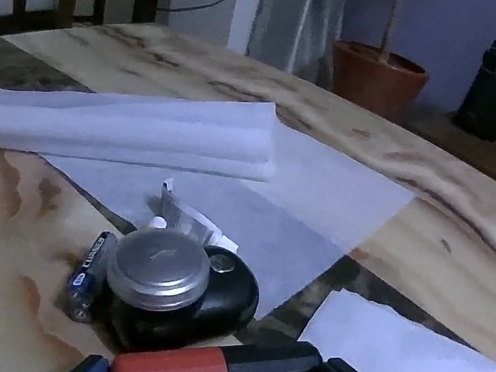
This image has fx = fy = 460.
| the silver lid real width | 3.8cm |
